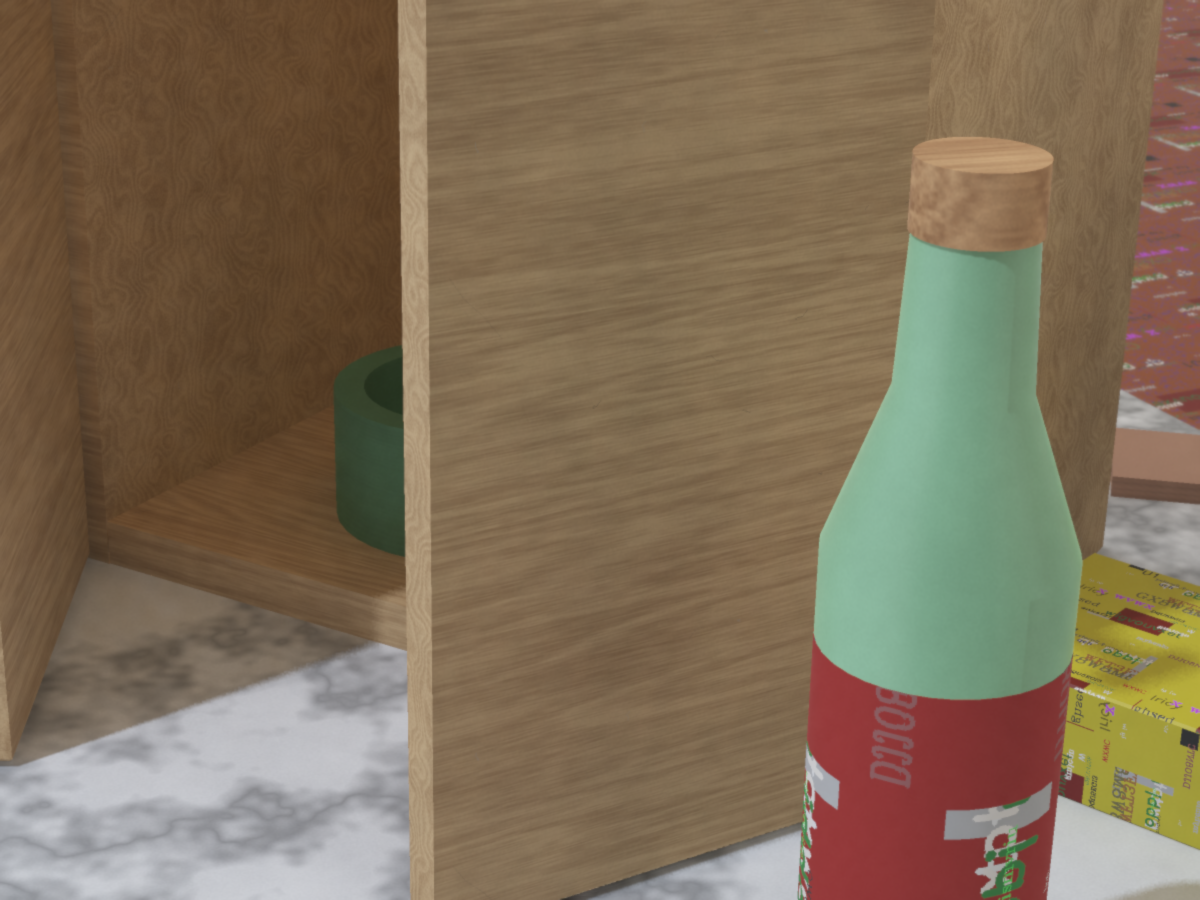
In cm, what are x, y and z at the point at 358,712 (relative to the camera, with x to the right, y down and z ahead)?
(-7.7, 8.4, 74.5)

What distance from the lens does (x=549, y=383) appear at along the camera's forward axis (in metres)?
0.583

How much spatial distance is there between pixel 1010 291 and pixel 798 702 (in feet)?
0.654

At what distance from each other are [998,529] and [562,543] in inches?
5.25

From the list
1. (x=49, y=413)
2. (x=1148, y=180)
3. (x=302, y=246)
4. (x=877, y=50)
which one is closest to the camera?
(x=877, y=50)

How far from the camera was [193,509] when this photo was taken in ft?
2.783

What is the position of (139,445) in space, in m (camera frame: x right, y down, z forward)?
(-0.166, -0.002, 0.844)

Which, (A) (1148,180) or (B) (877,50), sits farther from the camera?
(A) (1148,180)

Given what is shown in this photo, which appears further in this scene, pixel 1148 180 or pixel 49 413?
pixel 1148 180

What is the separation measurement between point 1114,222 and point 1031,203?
0.318m

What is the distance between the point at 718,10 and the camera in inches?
22.51

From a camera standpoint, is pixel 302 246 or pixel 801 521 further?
pixel 302 246

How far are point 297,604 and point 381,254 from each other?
20.2cm

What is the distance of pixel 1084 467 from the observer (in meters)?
0.830

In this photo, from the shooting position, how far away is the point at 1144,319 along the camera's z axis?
4042 mm

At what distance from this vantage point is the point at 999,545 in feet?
1.674

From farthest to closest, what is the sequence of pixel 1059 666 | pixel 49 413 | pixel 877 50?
1. pixel 49 413
2. pixel 877 50
3. pixel 1059 666

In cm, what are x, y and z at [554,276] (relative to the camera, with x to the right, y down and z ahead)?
(-1.1, -4.2, 57.3)

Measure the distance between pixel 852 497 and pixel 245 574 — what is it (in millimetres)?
338

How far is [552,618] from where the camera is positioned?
60.9cm

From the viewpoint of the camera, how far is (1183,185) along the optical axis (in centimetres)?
483.5

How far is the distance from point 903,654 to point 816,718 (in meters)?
0.037

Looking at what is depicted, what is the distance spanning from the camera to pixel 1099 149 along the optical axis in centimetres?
76.8
